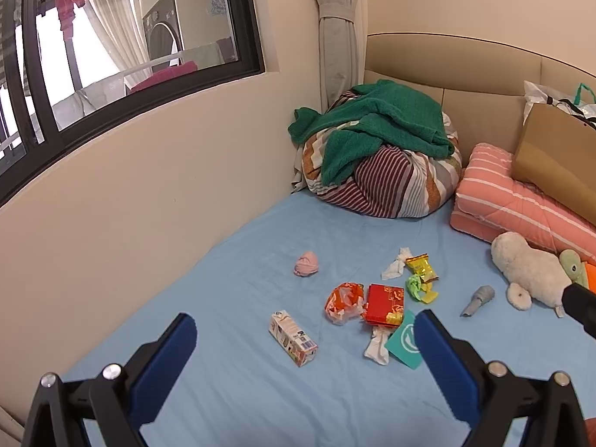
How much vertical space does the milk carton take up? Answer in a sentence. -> In this pose, the height of the milk carton is 5.5cm.
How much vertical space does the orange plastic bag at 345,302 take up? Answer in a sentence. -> As it sits, the orange plastic bag at 345,302 is 5.5cm tall.
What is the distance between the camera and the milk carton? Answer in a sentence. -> The depth of the milk carton is 48.5cm.
